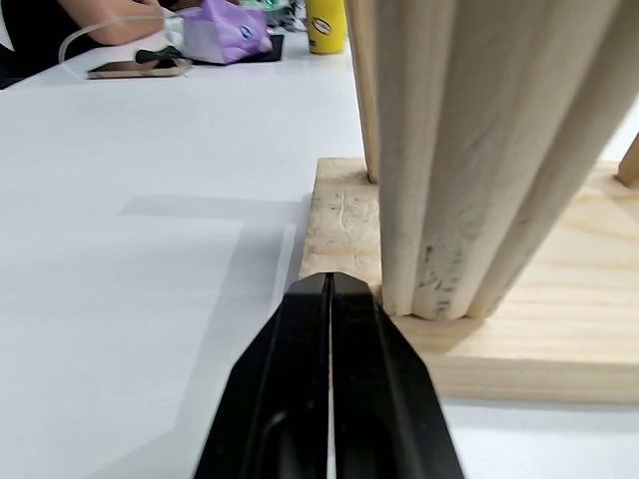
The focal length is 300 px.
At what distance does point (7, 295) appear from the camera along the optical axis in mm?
149

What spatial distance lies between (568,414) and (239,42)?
1.954 feet

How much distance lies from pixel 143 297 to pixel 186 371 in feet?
0.166

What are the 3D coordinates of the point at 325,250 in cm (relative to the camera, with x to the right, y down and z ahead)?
(0.0, -0.4, 13.2)

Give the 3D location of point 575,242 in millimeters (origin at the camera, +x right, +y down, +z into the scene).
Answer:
(105, -8, 128)

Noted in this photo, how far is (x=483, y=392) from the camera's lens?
10.3 centimetres

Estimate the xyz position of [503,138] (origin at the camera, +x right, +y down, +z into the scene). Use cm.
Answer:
(3.2, -2.2, 5.5)

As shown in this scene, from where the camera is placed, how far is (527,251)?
0.075m

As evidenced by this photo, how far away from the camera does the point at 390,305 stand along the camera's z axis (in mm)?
101

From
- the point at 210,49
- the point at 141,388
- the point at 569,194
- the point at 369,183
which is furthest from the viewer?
the point at 210,49

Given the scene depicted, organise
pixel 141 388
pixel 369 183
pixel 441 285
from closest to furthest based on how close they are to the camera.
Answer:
pixel 441 285 → pixel 141 388 → pixel 369 183

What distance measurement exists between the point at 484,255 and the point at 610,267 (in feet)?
0.267

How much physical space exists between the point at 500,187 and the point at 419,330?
0.178ft

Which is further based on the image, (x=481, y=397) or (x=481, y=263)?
(x=481, y=397)

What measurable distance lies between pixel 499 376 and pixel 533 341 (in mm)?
15

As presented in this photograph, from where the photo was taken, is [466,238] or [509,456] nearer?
[466,238]

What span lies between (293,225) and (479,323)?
0.120 metres

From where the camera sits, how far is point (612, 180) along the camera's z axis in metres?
0.167

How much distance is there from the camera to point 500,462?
3.75 inches

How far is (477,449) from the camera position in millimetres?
98

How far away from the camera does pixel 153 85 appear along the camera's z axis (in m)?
0.417

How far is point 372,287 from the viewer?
0.373 ft

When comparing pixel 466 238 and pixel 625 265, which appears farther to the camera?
pixel 625 265
